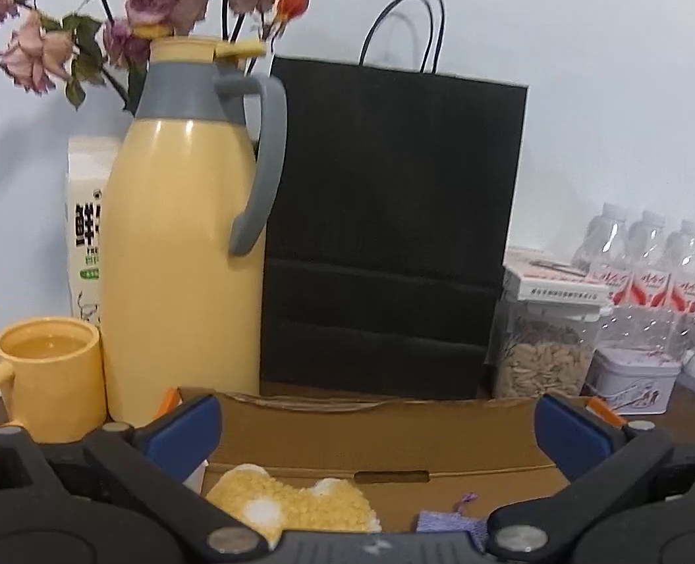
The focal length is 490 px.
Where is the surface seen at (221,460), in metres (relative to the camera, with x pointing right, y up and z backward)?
(-0.094, -0.132, -0.340)

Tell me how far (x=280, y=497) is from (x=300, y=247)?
0.277 metres

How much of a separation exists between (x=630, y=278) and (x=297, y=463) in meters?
0.446

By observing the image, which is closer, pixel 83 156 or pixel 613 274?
pixel 83 156

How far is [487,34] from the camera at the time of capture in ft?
1.687

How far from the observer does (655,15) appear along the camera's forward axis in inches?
19.07

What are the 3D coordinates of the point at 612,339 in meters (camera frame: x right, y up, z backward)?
(0.323, -0.072, -0.538)

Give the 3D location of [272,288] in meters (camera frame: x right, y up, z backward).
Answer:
(-0.075, -0.007, -0.487)

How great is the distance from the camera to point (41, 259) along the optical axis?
0.611 meters

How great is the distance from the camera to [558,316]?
44.8 centimetres

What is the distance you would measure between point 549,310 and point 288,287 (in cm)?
25.6

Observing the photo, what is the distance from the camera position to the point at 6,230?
604 millimetres

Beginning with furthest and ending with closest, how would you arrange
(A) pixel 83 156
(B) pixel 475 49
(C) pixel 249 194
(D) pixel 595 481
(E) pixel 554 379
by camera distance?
1. (B) pixel 475 49
2. (E) pixel 554 379
3. (A) pixel 83 156
4. (C) pixel 249 194
5. (D) pixel 595 481

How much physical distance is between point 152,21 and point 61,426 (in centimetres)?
32.9

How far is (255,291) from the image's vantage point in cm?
38.4

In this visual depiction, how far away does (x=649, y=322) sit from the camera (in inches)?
21.09

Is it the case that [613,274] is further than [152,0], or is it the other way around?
[613,274]

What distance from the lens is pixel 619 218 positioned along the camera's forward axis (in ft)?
1.743

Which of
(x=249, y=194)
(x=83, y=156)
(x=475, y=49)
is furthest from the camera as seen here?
(x=475, y=49)

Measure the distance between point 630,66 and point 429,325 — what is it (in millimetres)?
422

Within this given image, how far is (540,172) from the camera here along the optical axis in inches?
21.81

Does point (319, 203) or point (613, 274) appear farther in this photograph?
point (613, 274)

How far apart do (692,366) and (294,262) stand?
555 millimetres
